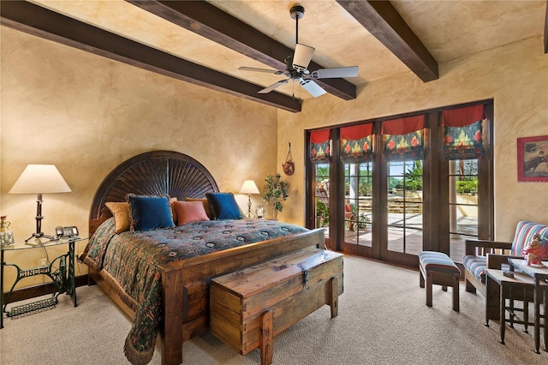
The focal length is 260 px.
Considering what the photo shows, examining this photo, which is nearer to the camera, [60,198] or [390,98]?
[60,198]

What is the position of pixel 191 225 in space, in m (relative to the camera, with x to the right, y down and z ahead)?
(-1.10, 0.57, 3.40)

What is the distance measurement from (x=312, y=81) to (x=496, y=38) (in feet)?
7.70

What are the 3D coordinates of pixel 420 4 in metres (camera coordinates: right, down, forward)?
(1.42, -1.72, 2.48)

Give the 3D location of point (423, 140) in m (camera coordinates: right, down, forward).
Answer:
(2.36, -0.65, 4.04)

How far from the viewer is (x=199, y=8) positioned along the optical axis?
238 cm

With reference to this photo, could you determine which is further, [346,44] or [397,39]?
[346,44]

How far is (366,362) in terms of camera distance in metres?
1.93

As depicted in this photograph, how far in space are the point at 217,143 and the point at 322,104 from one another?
7.37 ft

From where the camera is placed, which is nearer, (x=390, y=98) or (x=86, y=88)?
(x=86, y=88)

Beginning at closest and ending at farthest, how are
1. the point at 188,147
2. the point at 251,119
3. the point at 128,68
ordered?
the point at 128,68 → the point at 188,147 → the point at 251,119

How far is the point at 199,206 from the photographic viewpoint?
3.80 metres

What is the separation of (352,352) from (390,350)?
32cm

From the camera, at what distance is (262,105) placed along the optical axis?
565 centimetres

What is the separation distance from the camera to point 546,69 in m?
3.01

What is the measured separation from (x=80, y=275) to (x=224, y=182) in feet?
8.49

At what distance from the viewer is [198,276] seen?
6.81 feet

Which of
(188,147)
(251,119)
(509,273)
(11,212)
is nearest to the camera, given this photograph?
(509,273)

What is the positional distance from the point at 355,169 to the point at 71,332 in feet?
14.9

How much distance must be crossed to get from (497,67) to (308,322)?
394cm

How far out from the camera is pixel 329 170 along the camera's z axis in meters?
5.24

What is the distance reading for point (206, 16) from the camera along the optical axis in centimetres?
244

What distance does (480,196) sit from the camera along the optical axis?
360cm
